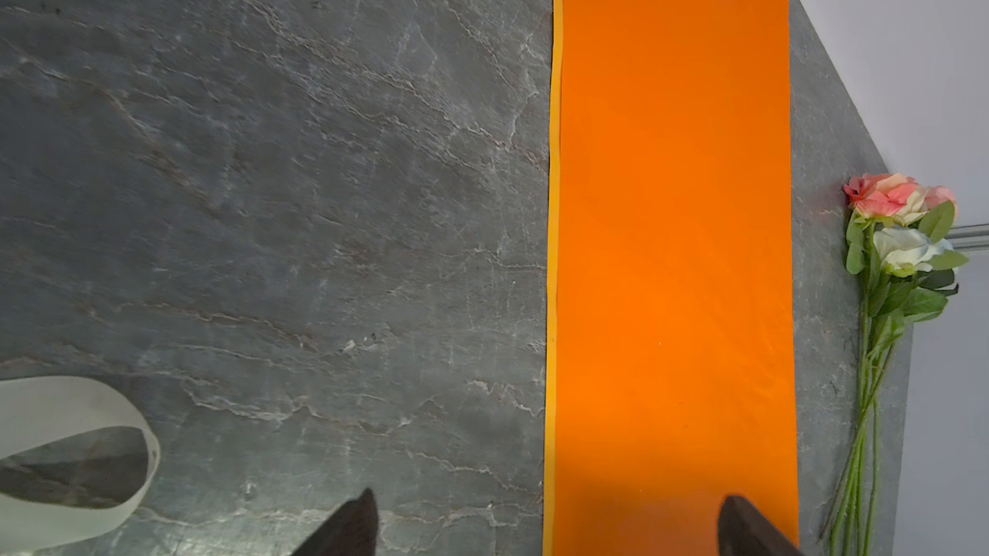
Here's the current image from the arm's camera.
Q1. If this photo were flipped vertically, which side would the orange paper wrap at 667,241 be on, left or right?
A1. Right.

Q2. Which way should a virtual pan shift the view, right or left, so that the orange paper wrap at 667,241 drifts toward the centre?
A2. Right.

